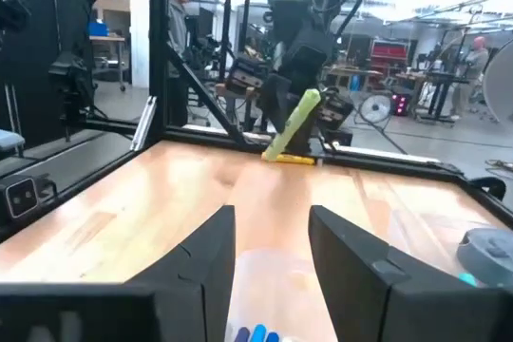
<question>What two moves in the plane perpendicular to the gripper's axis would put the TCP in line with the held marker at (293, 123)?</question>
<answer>To center the held marker at (293, 123) on the tool axis, the gripper moves 6.9 centimetres to the right and 3.0 centimetres down.</answer>
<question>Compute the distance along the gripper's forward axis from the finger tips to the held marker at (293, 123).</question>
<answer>The approach-axis offset between the TCP and the held marker at (293, 123) is 30.2 centimetres.</answer>
